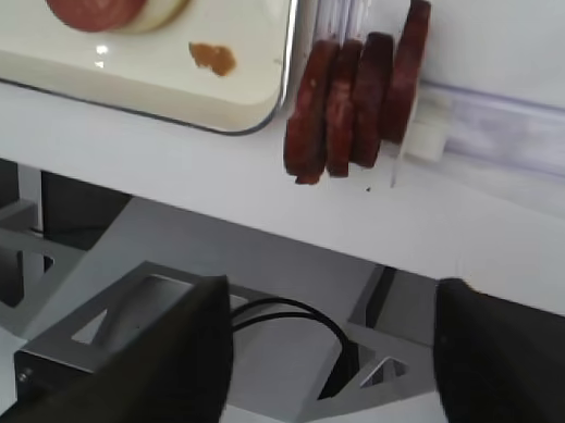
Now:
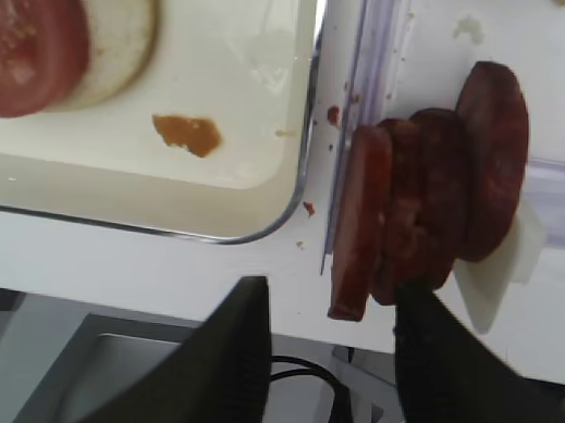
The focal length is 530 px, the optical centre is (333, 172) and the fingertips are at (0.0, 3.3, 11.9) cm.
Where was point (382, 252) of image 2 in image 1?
[323, 120]
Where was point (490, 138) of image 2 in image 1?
[401, 41]
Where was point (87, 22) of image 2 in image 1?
out of view
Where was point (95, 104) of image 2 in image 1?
[149, 31]
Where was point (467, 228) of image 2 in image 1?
[382, 106]
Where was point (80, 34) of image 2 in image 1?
out of view
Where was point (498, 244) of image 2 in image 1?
[406, 124]
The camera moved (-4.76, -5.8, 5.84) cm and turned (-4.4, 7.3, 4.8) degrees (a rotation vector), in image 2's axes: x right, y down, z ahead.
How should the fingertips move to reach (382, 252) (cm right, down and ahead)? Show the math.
Same point in image 1: (323, 120)
Lens distortion: small
Corrected for the turn = (323, 120) rotated by (4.4, -7.3, -4.8) degrees = (248, 82)
Disparity in y = 82 - 252 = -170 px
Pixels from centre = 82 - 172 = -90 px
Depth = (focal length · move down - pixels from centre · move ahead) / disparity = (530 · (-5.8) - (-90) · 5.84) / (-170) = (-3074 - (-525.6)) / (-170) = -2548.4 / (-170) = 15.0 cm
Right of the camera = (x - centre x) · depth / focal length = (382 - 333) · 15.0 / 530 = 1.4 cm
Down from the camera = (y - centre y) · depth / focal length = (252 - 172) · 15.0 / 530 = 2.3 cm
Offset = (right, down, depth) - fingertips = (1.4, 2.3, 15.0) - (0.0, 3.3, 11.9) = (1.4, -1.0, 3.1) cm
Would the fingertips close on that exact spot? no
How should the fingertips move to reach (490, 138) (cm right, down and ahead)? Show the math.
Same point in image 1: (401, 41)
Lens distortion: small
Corrected for the turn = (401, 41) rotated by (4.4, -7.3, -4.8) degrees = (321, -5)
Disparity in x = 321 - 490 = -169 px
Pixels from centre = 321 - 333 = -12 px
Depth = (focal length · move right - pixels from centre · move ahead) / disparity = (530 · (-4.76) - (-12) · 5.84) / (-169) = (-2522.8 - (-70.08)) / (-169) = -2452.72 / (-169) = 14.5 cm
Right of the camera = (x - centre x) · depth / focal length = (490 - 333) · 14.5 / 530 = 4.3 cm
Down from the camera = (y - centre y) · depth / focal length = (138 - 172) · 14.5 / 530 = -0.9 cm
Offset = (right, down, depth) - fingertips = (4.3, -0.9, 14.5) - (0.0, 3.3, 11.9) = (4.3, -4.2, 2.6) cm
Would the fingertips close on that exact spot? no
